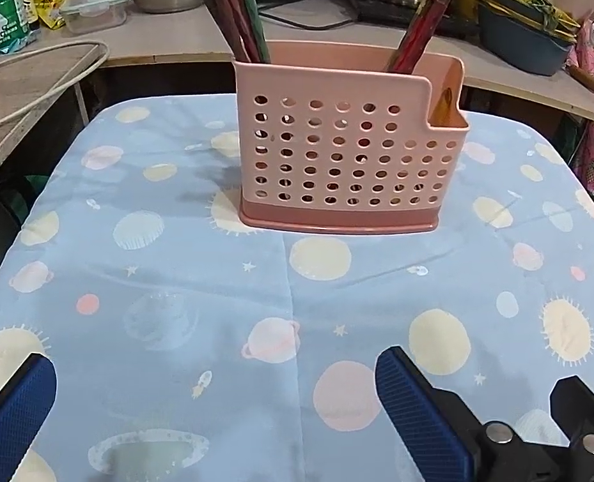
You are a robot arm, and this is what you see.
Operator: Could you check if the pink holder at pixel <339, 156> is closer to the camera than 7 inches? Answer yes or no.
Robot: No.
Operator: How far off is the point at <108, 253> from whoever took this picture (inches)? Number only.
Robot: 12.0
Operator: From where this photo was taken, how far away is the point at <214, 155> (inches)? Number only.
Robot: 16.1
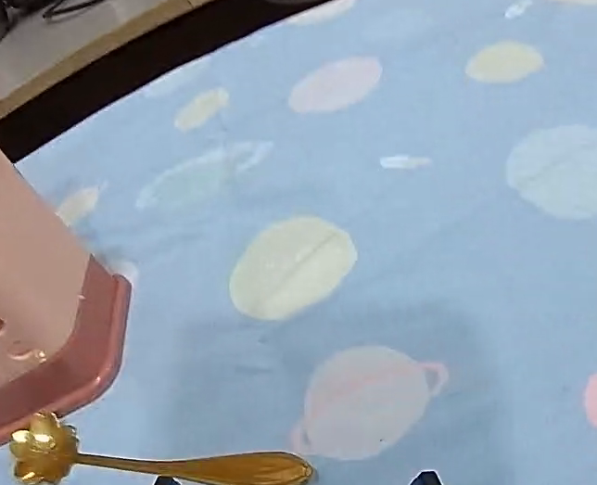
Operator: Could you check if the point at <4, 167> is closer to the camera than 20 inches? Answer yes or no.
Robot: Yes.
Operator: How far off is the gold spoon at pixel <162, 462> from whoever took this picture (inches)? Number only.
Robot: 6.4
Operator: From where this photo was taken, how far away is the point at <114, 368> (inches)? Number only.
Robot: 7.9
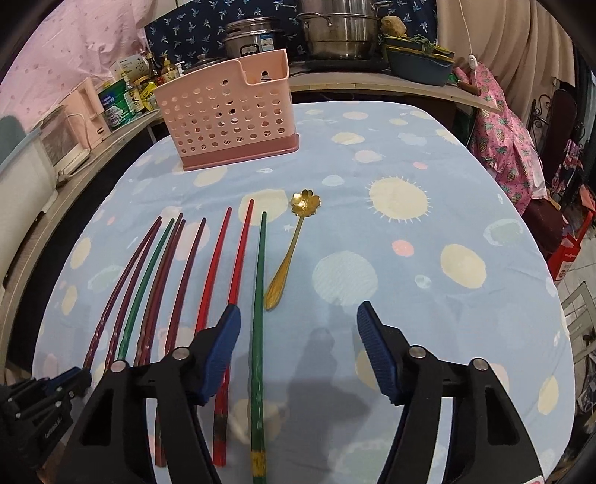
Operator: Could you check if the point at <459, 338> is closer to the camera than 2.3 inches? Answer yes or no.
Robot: No.
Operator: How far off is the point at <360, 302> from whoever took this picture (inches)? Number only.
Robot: 6.2
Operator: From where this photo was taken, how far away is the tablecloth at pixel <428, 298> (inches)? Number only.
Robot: 5.9
